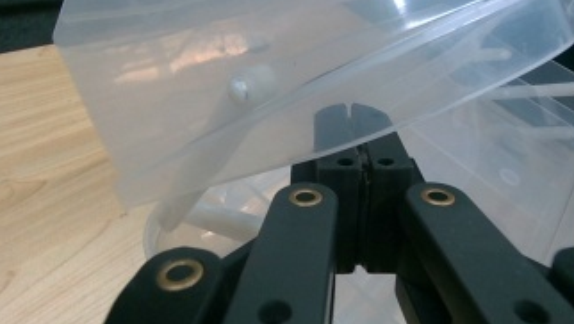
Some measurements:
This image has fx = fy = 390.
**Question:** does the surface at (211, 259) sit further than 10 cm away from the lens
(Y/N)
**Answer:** N

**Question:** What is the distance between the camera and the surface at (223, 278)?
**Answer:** 6.3 cm

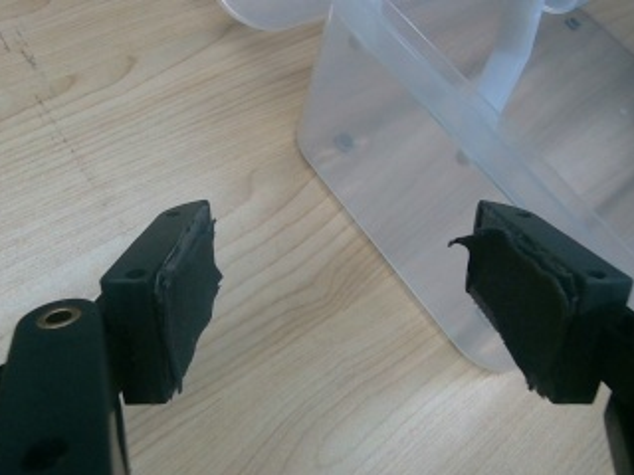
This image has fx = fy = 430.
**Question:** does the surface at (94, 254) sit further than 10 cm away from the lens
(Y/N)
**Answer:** Y

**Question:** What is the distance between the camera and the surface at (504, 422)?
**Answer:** 20.0 cm

